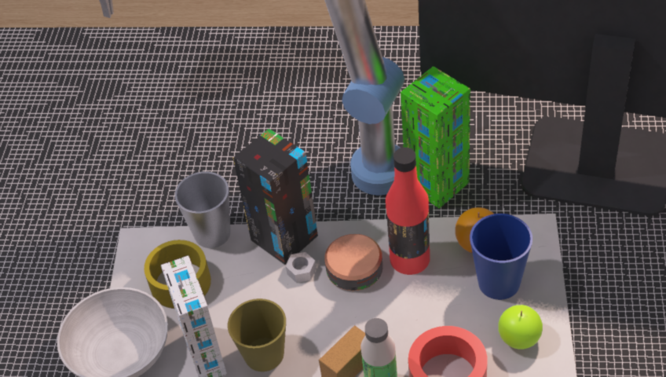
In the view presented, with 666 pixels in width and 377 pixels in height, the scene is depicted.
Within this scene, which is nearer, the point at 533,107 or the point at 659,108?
the point at 659,108

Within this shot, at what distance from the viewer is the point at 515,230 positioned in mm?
1658

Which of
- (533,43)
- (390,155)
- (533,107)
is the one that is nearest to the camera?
(533,43)

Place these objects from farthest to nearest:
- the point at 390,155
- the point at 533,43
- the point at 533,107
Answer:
1. the point at 533,107
2. the point at 390,155
3. the point at 533,43

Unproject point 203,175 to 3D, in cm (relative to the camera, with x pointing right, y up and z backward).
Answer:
(-19.5, 2.0, -176.0)

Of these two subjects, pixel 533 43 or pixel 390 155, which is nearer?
pixel 533 43

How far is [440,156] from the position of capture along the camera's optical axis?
67.78 inches

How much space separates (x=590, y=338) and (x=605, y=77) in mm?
369

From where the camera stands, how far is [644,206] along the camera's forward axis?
1.766 metres

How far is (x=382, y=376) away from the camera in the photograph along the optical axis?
155.1 cm

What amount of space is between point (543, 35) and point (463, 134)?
190 mm

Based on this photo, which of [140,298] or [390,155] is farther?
[390,155]

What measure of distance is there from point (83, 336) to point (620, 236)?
0.804m

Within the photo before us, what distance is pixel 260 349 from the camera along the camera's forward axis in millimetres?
1575

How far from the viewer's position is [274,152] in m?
1.646

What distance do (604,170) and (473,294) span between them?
297 mm

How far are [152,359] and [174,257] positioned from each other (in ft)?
0.669

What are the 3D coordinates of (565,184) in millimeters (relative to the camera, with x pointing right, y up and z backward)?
(360, 7, -1806)

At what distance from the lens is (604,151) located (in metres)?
1.763

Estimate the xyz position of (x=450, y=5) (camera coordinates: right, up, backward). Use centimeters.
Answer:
(16.7, 26.0, -166.5)

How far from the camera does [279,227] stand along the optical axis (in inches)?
66.52

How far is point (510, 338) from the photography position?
5.246 ft

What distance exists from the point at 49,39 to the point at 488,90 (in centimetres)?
85.0
